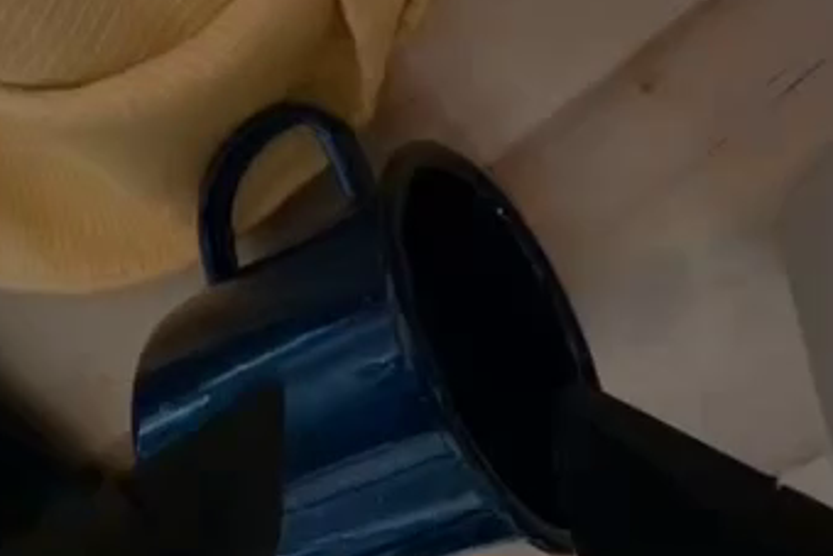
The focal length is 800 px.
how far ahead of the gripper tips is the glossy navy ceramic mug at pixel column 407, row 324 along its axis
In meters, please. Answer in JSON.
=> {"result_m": 0.046}
